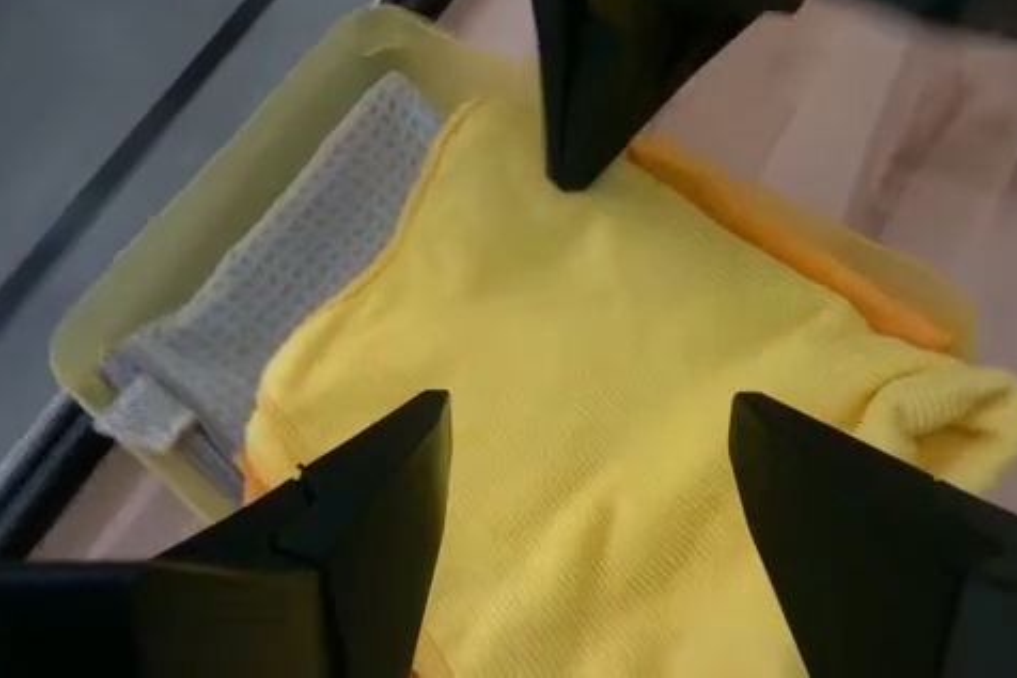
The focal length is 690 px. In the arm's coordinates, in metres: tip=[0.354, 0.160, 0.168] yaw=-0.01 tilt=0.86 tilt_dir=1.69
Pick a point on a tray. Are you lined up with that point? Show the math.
Tray: pixel (302, 112)
Spot straight below the gripper: (618, 522)
Offset right in the image ≈ -0.121 m
Offset up in the image ≈ 0.171 m
Image right, in the arm's axes = (cos(yaw), sin(yaw)) = (cos(-0.01), sin(-0.01)) = (1.000, -0.010)
Image up, in the arm's axes = (-sin(yaw), cos(yaw)) = (0.010, 1.000)
Move = offset right × image right + offset up × image up = -0.121 × (1.000, -0.010) + 0.171 × (0.010, 1.000) = (-0.119, 0.172) m
New position = tip + move = (0.354, 0.160) + (-0.119, 0.172) = (0.235, 0.332) m
Length of the move = √((-0.119)² + 0.172²) = 0.209 m
Lined up (within 0.02 m)? 0.209 ≥ 0.02, so no
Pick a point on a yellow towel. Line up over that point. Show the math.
Yellow towel: pixel (586, 356)
Spot straight below the gripper: (618, 522)
Offset right in the image ≈ -0.006 m
Offset up in the image ≈ 0.050 m
Image right, in the arm's axes = (cos(yaw), sin(yaw)) = (cos(-0.01), sin(-0.01)) = (1.000, -0.010)
Image up, in the arm's axes = (-sin(yaw), cos(yaw)) = (0.010, 1.000)
Move = offset right × image right + offset up × image up = -0.006 × (1.000, -0.010) + 0.050 × (0.010, 1.000) = (-0.005, 0.050) m
New position = tip + move = (0.354, 0.160) + (-0.005, 0.050) = (0.349, 0.210) m
Length of the move = √((-0.005)² + 0.050²) = 0.050 m
Lined up before the move (within 0.02 m)? 0.050 ≥ 0.02, so no
